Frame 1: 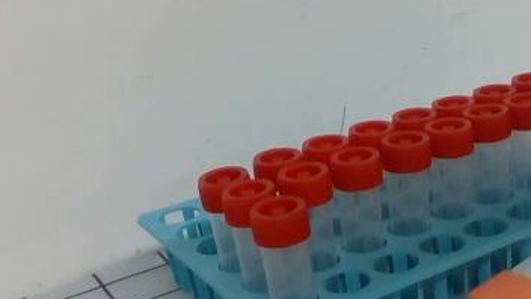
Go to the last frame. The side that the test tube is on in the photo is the right.
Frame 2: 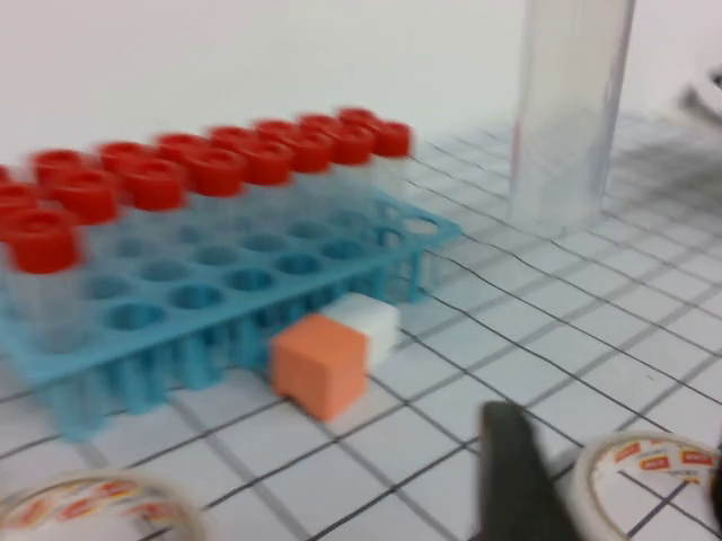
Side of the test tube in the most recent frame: left.
